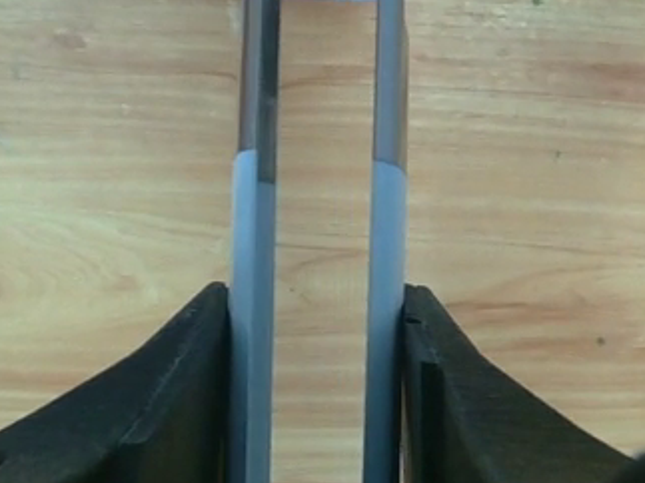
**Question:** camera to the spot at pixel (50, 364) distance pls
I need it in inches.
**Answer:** 13.0 inches

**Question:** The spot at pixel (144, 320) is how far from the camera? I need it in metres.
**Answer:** 0.319 metres

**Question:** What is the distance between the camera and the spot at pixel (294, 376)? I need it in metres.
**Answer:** 0.332 metres

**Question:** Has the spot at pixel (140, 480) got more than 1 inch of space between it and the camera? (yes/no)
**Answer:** Yes

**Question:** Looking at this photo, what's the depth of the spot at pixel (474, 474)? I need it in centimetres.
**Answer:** 7.1 centimetres

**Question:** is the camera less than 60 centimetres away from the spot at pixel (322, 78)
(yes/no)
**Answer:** Yes

